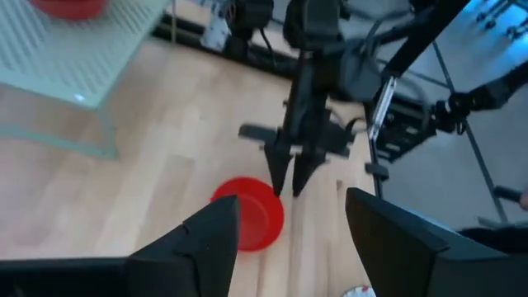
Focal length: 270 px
- fingertips → the red bowl seen at column 61, row 11: 42.0 cm
- the red disc seen at column 261, row 205 forward separation from fingertips along the gripper's axis: 30.0 cm
- required lateral move for the red disc seen at column 261, row 205: Left
